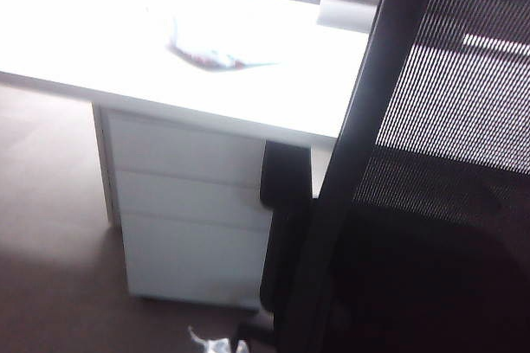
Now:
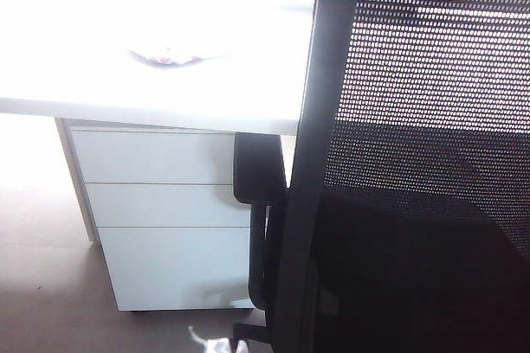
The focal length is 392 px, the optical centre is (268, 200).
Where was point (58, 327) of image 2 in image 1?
[69, 302]
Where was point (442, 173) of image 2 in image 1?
[471, 205]
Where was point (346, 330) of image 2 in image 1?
[353, 346]
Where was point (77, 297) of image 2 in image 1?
[90, 275]
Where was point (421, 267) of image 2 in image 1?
[436, 295]
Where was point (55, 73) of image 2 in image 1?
[106, 61]
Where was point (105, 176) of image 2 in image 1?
[135, 163]
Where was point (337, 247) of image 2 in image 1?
[356, 263]
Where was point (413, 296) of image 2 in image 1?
[424, 321]
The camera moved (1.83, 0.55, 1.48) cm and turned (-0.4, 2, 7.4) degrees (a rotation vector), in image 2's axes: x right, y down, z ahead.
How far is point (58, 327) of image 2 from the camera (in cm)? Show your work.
In image 1: (69, 302)
Lens distortion: small
With the camera's turn undone = (69, 302) rotated by (0.4, -2, -7.4) degrees = (67, 327)
Disparity in x = 67 - 58 = 9 px, too small to triangulate
Estimated depth: about 111.6 cm
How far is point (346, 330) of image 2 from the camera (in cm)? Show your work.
In image 1: (353, 346)
Lens distortion: small
With the camera's turn undone = (353, 346) rotated by (0.4, -2, -7.4) degrees = (356, 331)
Disparity in x = 356 - 346 = 10 px
Pixels from centre = 356 - 268 = 88 px
Depth = (focal length * move right - pixels from centre * move ahead) / disparity = (392 * 1.83 - 88 * 1.48) / 10 = (717.36 - 130.24) / 10 = 587.12 / 10 = 58.7 cm
